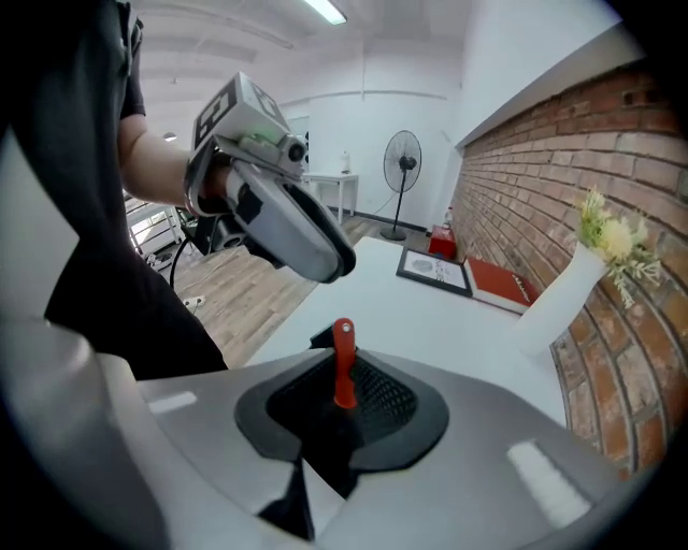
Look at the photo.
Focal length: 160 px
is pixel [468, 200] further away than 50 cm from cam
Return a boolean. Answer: True
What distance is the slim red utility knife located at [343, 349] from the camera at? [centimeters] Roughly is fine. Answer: 10 cm.
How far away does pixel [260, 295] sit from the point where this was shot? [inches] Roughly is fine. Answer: 45 in.
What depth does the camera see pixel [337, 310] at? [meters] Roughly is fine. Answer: 0.31 m.
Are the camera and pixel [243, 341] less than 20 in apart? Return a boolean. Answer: False
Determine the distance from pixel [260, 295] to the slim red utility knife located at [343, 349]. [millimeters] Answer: 1254 mm.
